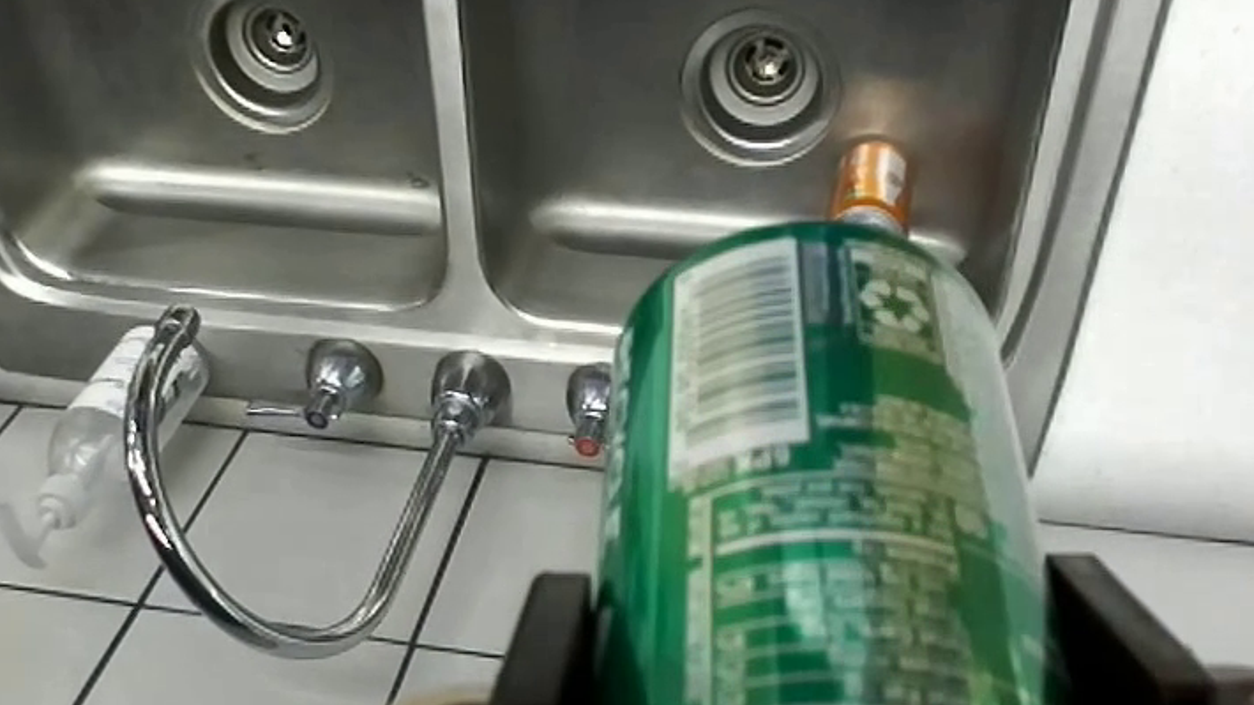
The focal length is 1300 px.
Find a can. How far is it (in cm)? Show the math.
Position in the image: (827, 562)
Endpoints: (599, 613), (1038, 547)
Size in pixels = √((1038 - 599)² + (613 - 547)²) = 444 px
Actual size ≈ 5.0 cm
Distance from the camera = focal length × actual size / size in pixels = 1300 × 5.0 / 444 = 14.6 cm
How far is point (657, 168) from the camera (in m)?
0.952
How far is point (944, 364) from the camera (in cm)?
16.0
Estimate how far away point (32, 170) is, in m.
1.010
